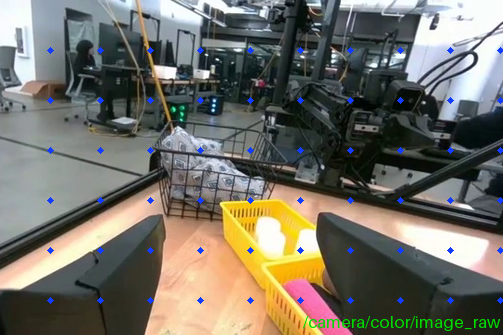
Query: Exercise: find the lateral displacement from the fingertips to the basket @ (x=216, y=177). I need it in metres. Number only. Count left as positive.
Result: 0.007
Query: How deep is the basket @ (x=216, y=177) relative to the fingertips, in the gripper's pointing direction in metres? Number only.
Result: 0.375
